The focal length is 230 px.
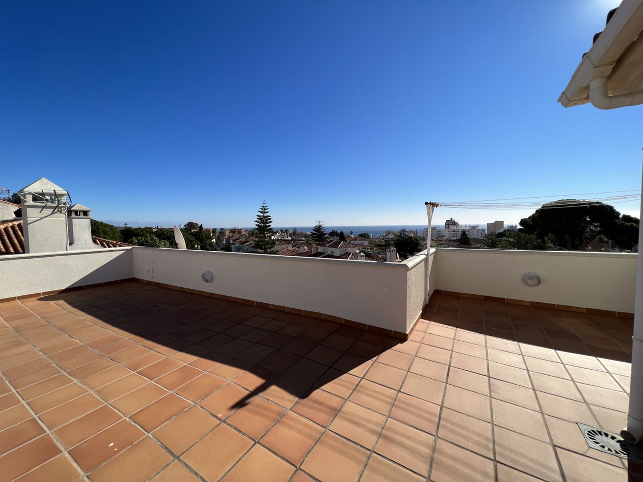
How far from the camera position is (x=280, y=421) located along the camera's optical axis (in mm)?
1485

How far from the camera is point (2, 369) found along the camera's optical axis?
208cm

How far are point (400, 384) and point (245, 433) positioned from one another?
1178mm

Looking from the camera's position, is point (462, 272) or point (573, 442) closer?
point (573, 442)

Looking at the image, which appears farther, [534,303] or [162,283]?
[162,283]

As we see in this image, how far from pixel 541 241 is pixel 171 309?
59.9ft

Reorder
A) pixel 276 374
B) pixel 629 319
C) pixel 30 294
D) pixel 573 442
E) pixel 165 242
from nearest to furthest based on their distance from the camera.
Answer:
pixel 573 442 → pixel 276 374 → pixel 629 319 → pixel 30 294 → pixel 165 242

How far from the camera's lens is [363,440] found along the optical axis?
136 centimetres

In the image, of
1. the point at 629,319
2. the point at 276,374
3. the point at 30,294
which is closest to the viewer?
the point at 276,374

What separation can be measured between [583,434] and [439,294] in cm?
292

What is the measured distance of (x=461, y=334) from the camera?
8.96ft

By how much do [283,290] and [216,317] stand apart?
3.26 feet

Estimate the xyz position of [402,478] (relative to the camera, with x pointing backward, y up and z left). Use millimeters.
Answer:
(-1138, -1156, -392)

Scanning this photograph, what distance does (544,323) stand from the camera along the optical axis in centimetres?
299

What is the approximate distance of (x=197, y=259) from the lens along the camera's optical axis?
436 cm

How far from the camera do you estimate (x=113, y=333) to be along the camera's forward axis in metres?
2.81

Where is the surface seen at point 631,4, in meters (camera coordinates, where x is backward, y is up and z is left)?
(-1.28, 1.30, -1.70)

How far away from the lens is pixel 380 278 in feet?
8.65

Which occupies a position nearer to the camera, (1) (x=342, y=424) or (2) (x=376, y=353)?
(1) (x=342, y=424)

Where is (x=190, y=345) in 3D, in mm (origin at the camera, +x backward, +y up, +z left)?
(-2518, -1124, 1417)

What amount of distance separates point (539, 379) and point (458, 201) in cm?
318

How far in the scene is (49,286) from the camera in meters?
4.32

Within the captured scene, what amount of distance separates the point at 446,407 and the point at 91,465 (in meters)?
2.09
